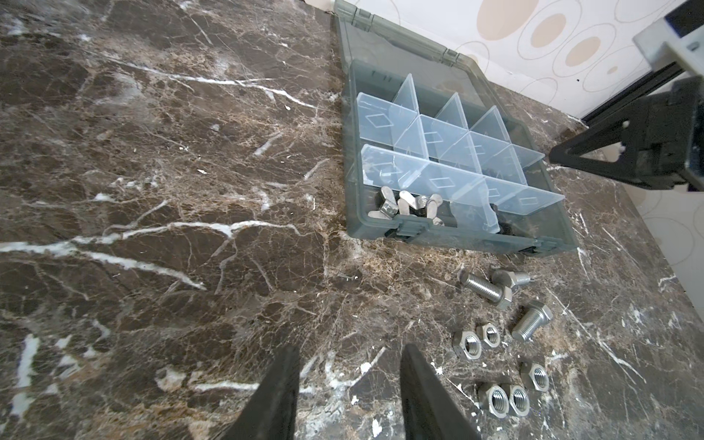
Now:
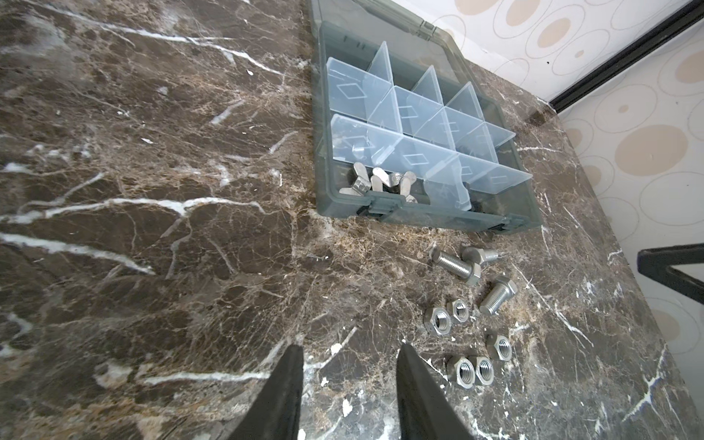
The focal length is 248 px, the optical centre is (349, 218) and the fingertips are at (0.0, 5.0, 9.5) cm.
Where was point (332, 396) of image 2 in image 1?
[362, 415]
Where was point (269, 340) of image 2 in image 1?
[303, 356]
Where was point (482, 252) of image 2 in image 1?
[513, 275]
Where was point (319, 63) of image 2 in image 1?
[350, 97]
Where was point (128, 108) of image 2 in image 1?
[187, 144]
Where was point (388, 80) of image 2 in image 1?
[414, 110]
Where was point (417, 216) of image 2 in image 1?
[444, 238]
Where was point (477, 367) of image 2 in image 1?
[511, 396]
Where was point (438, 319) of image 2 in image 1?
[467, 343]
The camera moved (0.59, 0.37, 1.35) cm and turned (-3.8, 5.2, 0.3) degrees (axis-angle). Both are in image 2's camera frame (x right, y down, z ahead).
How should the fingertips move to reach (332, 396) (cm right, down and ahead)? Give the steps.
Same point in image 1: (362, 415)
Lens distortion: small
With the camera's turn undone = (362, 415) rotated by (3.8, -5.2, -0.3) degrees = (340, 389)
Shift in x = 340 - 332 = 8 px, too small to triangulate
Depth ≈ 18.7 cm
Right of the camera ≈ -1.2 cm
Down from the camera ≈ 12.6 cm
From the fingertips = (right, down, depth) - fingertips = (-1.2, 12.6, 18.7) - (0.0, 5.0, 9.5) = (-1.2, 7.6, 9.2) cm
Between the fingers? no
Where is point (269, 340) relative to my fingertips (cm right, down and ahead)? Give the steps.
Same point in image 1: (303, 356)
Lens distortion: small
With the camera's turn undone = (303, 356) rotated by (3.8, -5.2, -0.3) degrees = (282, 338)
Shift in x = 282 - 269 = 13 px
Pixels from centre = 282 - 349 = -67 px
Depth = (focal length · move right - pixels from centre · move ahead) / shift = (248 · 0.59 - (-67) · 1.35) / 13 = (146.32 - (-90.45)) / 13 = 236.77 / 13 = 18.2 cm
Right of the camera ≈ -5.8 cm
Down from the camera ≈ 8.4 cm
From the fingertips = (right, down, depth) - fingertips = (-5.8, 8.4, 18.2) - (0.0, 5.0, 9.5) = (-5.8, 3.4, 8.7) cm
Between the fingers? no
